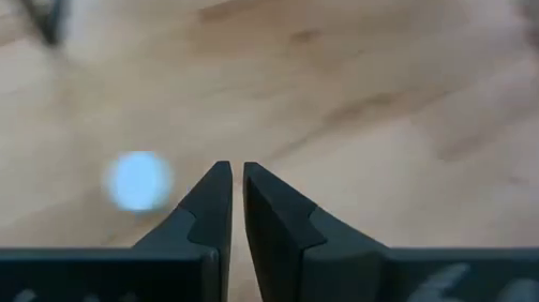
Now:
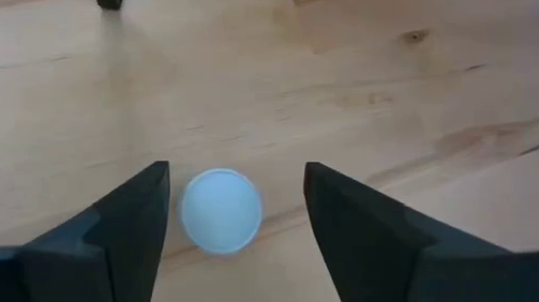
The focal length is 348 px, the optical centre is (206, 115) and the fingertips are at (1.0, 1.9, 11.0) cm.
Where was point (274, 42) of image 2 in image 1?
[189, 56]
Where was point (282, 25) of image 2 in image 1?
[194, 42]
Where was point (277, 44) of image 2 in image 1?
[190, 57]
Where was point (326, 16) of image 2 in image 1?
[228, 30]
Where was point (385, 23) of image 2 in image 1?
[277, 28]
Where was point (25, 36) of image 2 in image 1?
out of view
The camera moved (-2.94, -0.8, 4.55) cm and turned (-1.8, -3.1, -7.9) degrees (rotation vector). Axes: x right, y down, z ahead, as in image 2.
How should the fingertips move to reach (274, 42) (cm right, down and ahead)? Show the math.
In image 1: (189, 56)
Lens distortion: small
Without the rotation = (189, 56) rotated by (1.8, 3.1, 7.9) degrees = (217, 44)
Shift in x = 217 - 274 = -57 px
Pixels from centre = 217 - 206 = 11 px
Depth = (focal length * move right - pixels from centre * move ahead) / shift = (348 * (-2.94) - 11 * 4.55) / (-57) = (-1023.12 - 50.05) / (-57) = -1073.17 / (-57) = 18.8 cm
Right of the camera = (x - centre x) * depth / focal length = (274 - 206) * 18.8 / 348 = 3.7 cm
Down from the camera = (y - centre y) * depth / focal length = (42 - 115) * 18.8 / 348 = -3.9 cm
From the fingertips = (right, down, depth) - fingertips = (3.7, -3.9, 18.8) - (1.0, 1.9, 11.0) = (2.7, -5.8, 7.8) cm
Would closing now pinch that exact spot? no
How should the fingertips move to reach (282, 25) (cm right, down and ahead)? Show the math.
In image 1: (194, 42)
Lens distortion: small
Without the rotation = (194, 42) rotated by (1.8, 3.1, 7.9) degrees = (224, 31)
Shift in x = 224 - 282 = -58 px
Pixels from centre = 224 - 206 = 18 px
Depth = (focal length * move right - pixels from centre * move ahead) / shift = (348 * (-2.94) - 18 * 4.55) / (-58) = (-1023.12 - 81.9) / (-58) = -1105.02 / (-58) = 19.1 cm
Right of the camera = (x - centre x) * depth / focal length = (282 - 206) * 19.1 / 348 = 4.2 cm
Down from the camera = (y - centre y) * depth / focal length = (25 - 115) * 19.1 / 348 = -4.9 cm
From the fingertips = (right, down, depth) - fingertips = (4.2, -4.9, 19.1) - (1.0, 1.9, 11.0) = (3.2, -6.8, 8.1) cm
Would closing now pinch that exact spot? no
